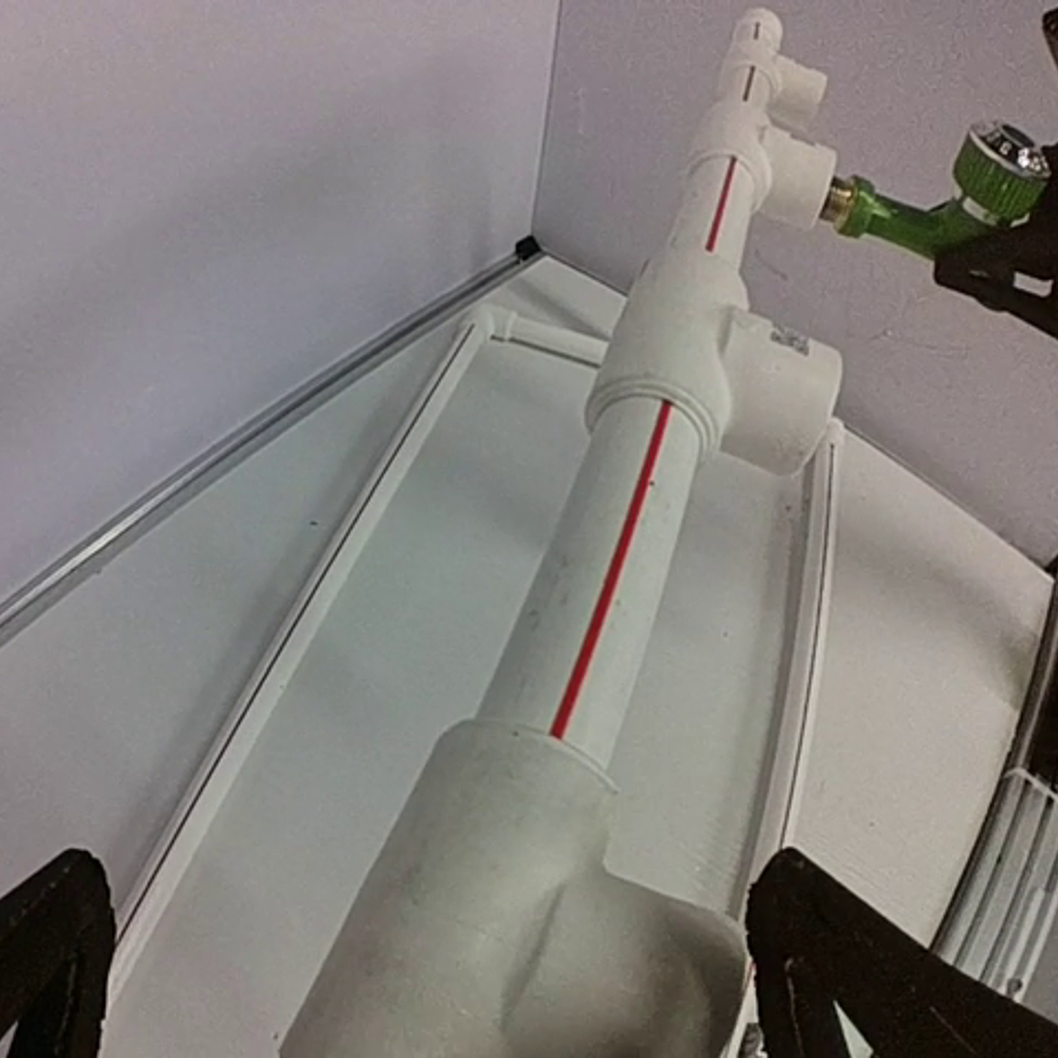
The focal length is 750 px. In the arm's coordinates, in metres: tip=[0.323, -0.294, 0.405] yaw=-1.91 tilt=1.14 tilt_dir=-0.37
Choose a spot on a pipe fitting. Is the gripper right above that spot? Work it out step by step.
Pipe fitting: at (521, 926)
Spot straight below the gripper: (438, 900)
Gap right in the image: about 0.012 m
Gap up in the image: about -0.003 m
Image right, in the arm's axes = (cos(yaw), sin(yaw)) = (cos(-1.91), sin(-1.91)) = (-0.333, -0.943)
Image up, in the arm's axes = (-sin(yaw), cos(yaw)) = (0.943, -0.333)
Move = gap right * image right + gap up * image up = 0.012 * (-0.333, -0.943) + (-0.003) * (0.943, -0.333) = (-0.007, -0.010) m
Target = tip + move = (0.323, -0.294) + (-0.007, -0.010) = (0.316, -0.304) m
Length of the move = sqrt((-0.007)^2 + (-0.010)^2) = 0.012 m
Lined up (within 0.02 m)? 0.012 < 0.02, so yes
